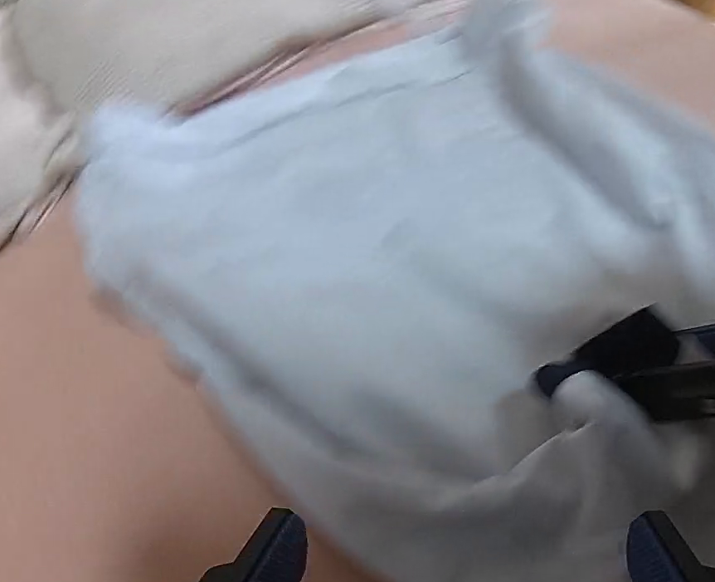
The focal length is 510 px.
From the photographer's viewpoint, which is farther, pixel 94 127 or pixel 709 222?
pixel 94 127

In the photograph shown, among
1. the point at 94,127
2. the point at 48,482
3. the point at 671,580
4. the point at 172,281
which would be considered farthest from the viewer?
the point at 94,127

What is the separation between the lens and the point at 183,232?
23.6 cm

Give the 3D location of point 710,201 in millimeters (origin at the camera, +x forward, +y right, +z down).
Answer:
(234, 193, -59)

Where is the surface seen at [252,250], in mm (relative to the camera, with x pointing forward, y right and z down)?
(223, -47, -19)

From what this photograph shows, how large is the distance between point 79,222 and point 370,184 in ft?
0.56

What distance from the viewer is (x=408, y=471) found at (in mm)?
157

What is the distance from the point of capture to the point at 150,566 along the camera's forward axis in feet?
0.49

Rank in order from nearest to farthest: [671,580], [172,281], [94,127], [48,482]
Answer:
1. [671,580]
2. [48,482]
3. [172,281]
4. [94,127]

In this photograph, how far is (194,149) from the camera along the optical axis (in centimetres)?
27.4

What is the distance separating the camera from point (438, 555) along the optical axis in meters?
0.14

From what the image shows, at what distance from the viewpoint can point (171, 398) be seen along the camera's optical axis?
0.616ft

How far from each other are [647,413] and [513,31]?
272 mm

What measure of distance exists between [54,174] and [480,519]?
0.31 meters

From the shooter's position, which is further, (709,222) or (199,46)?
(199,46)

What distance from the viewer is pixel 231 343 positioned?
19.4cm

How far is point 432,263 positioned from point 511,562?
0.400 ft

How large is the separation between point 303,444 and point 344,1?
34.8 cm

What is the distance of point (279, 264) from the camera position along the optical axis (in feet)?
0.71

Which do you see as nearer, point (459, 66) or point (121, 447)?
point (121, 447)

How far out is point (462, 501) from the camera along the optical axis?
0.469 ft

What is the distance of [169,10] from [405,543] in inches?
15.36

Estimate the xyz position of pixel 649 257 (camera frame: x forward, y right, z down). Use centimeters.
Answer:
(21.1, 13.5, -2.0)
